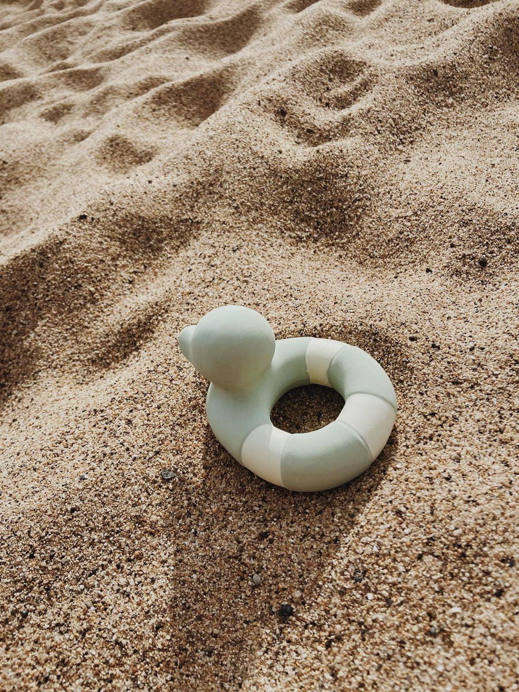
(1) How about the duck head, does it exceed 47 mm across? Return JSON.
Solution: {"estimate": false}
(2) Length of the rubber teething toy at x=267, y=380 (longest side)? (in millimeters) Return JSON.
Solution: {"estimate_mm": 92}
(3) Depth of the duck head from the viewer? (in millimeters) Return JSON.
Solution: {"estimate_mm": 277}
